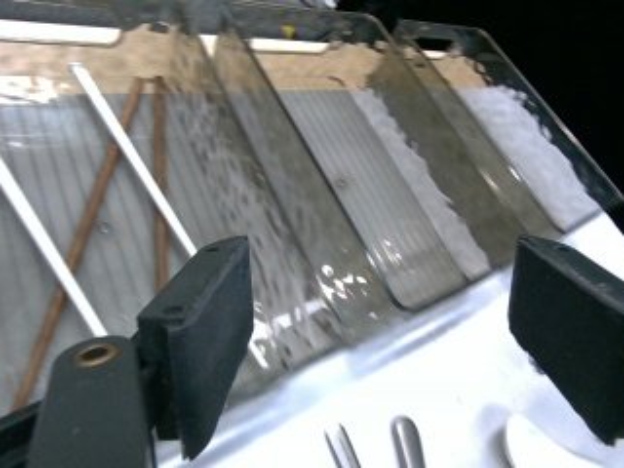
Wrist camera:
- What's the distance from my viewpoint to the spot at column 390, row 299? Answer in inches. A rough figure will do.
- 9 in
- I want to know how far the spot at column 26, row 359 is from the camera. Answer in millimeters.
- 218 mm
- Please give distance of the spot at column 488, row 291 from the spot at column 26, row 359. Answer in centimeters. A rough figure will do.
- 34 cm
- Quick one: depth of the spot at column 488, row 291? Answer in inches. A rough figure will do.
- 15 in
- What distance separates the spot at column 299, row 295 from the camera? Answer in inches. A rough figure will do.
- 9 in
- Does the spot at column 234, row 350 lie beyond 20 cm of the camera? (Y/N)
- N
